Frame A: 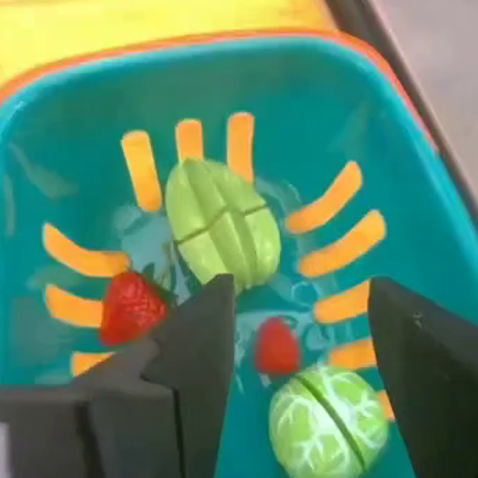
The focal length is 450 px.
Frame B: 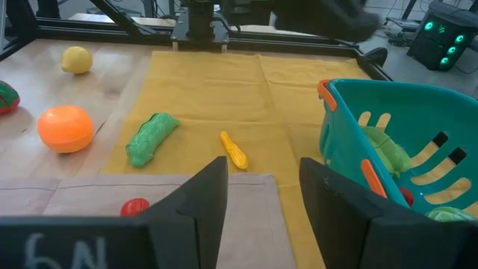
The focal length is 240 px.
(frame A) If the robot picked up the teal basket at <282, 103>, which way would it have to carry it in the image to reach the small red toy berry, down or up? Down
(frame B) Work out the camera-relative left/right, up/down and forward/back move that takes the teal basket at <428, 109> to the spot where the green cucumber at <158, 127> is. 32.6 cm left / 2.1 cm down / 0.8 cm forward
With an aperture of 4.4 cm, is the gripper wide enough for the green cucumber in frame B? Yes
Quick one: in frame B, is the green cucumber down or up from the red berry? Up
